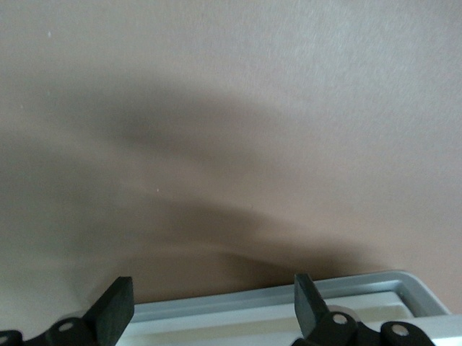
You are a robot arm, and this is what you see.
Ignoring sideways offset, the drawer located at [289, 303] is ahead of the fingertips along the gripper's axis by 3.1 centimeters.
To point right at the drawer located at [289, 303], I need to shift 5.0 centimeters to the right and 3.1 centimeters down.
